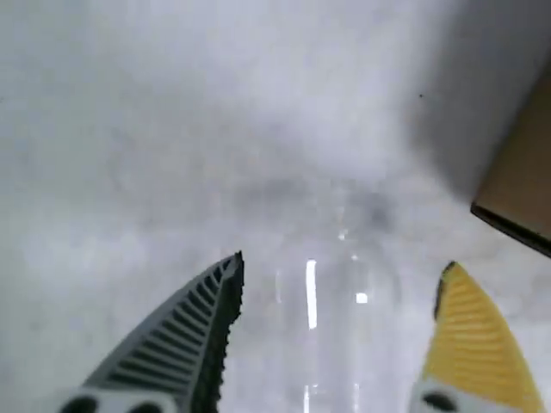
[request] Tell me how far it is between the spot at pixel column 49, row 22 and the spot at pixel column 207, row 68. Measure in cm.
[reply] about 5.4cm
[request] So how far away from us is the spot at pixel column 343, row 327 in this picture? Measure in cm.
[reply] about 15.4cm
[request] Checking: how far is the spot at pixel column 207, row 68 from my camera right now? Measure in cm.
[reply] about 13.5cm
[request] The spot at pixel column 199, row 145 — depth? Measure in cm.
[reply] about 13.9cm
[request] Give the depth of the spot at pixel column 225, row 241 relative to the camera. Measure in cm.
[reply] about 14.6cm
